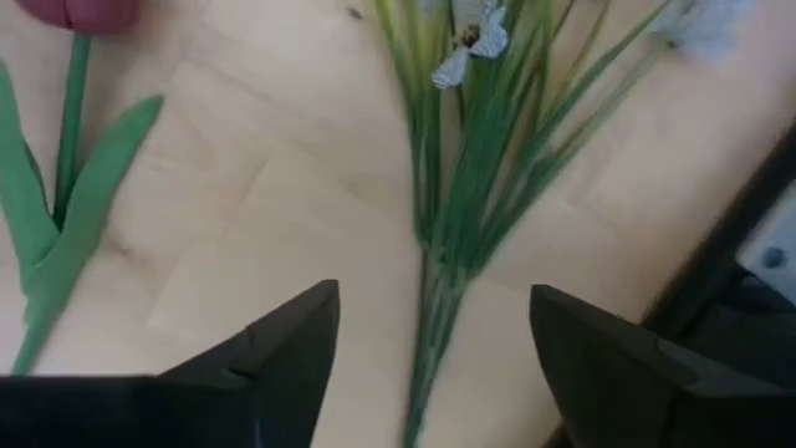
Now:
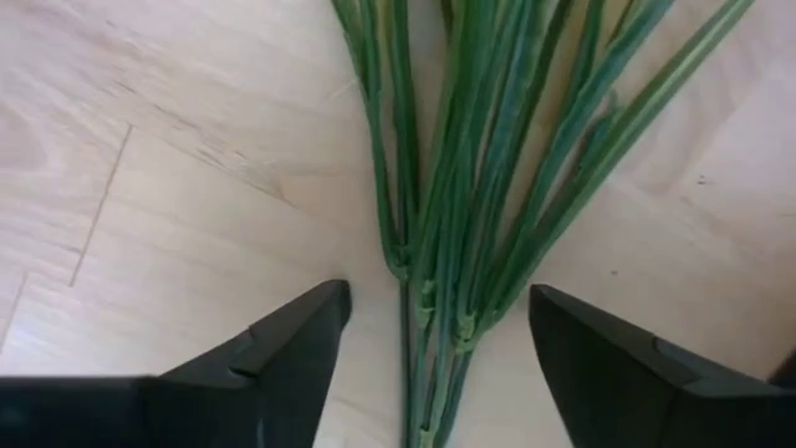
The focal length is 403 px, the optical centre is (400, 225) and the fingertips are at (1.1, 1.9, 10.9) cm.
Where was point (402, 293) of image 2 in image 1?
[423, 256]
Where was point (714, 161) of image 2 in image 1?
[604, 185]
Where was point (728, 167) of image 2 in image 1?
[611, 188]
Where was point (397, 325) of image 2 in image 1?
[418, 275]
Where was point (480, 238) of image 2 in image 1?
[472, 224]
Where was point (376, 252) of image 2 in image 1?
[409, 230]
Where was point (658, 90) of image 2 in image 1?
[572, 144]
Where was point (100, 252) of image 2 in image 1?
[241, 220]
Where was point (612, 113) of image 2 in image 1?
[547, 156]
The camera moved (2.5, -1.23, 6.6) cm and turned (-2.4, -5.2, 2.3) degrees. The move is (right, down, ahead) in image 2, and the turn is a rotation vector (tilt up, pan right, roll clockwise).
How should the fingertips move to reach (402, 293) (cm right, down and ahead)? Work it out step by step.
Match in image 1: (423, 256)
Lens distortion: small
Without the rotation = (423, 256) rotated by (2.4, 5.2, -2.3) degrees = (461, 238)
Shift in x = 461 - 402 = 59 px
Pixels from centre = 461 - 400 = 61 px
Depth = (focal length · move right - pixels from centre · move ahead) / shift = (403 · 2.5 - 61 · 6.6) / 59 = (1007.5 - 402.6) / 59 = 604.9 / 59 = 10.3 cm
Right of the camera = (x - centre x) · depth / focal length = (402 - 400) · 10.3 / 403 = 0.1 cm
Down from the camera = (y - centre y) · depth / focal length = (293 - 225) · 10.3 / 403 = 1.7 cm
From the fingertips = (right, down, depth) - fingertips = (0.1, 1.7, 10.3) - (1.1, 1.9, 10.9) = (-1.0, -0.2, -0.6) cm
Would closing now pinch that exact spot? yes
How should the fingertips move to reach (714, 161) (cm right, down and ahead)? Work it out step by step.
Match in image 1: (604, 185)
Lens distortion: small
Without the rotation = (604, 185) rotated by (2.4, 5.2, -2.3) degrees = (651, 156)
Shift in x = 651 - 714 = -63 px
Pixels from centre = 651 - 400 = 251 px
Depth = (focal length · move right - pixels from centre · move ahead) / shift = (403 · 2.5 - 251 · 6.6) / (-63) = (1007.5 - 1656.6) / (-63) = -649.1 / (-63) = 10.3 cm
Right of the camera = (x - centre x) · depth / focal length = (714 - 400) · 10.3 / 403 = 8.0 cm
Down from the camera = (y - centre y) · depth / focal length = (161 - 225) · 10.3 / 403 = -1.6 cm
From the fingertips = (right, down, depth) - fingertips = (8.0, -1.6, 10.3) - (1.1, 1.9, 10.9) = (6.9, -3.5, -0.6) cm
Would closing now pinch that exact spot? no
